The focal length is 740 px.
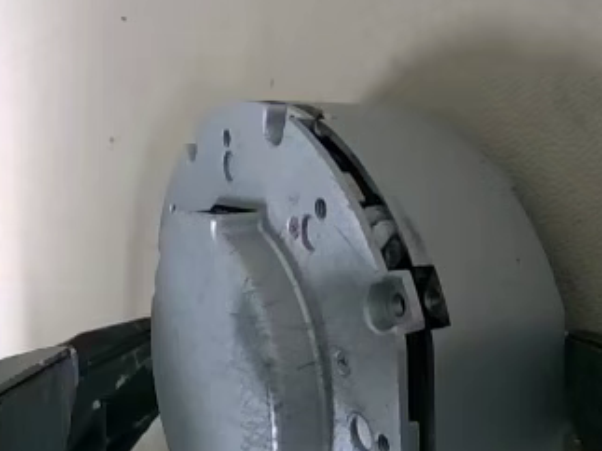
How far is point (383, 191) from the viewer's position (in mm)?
91

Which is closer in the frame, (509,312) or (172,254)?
(509,312)

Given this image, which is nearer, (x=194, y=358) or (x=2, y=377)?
(x=2, y=377)

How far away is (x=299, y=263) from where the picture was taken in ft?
0.322

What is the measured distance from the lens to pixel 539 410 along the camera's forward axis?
0.303ft

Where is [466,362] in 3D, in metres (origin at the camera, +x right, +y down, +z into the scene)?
(0.019, 0.016, 0.086)

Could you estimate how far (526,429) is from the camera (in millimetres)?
92

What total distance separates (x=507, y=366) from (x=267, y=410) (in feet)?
0.101

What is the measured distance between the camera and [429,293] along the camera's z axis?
88 mm

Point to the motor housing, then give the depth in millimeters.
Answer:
(494,323), 89 millimeters

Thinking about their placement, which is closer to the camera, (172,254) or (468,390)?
(468,390)

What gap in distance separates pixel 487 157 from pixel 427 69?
0.022 metres

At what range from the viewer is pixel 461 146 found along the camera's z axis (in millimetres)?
115

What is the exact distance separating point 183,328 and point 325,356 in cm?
3.5

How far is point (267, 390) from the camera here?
0.312 ft

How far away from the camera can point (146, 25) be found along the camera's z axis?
24.3cm

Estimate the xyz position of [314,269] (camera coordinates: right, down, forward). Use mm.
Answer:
(2, 6, 96)
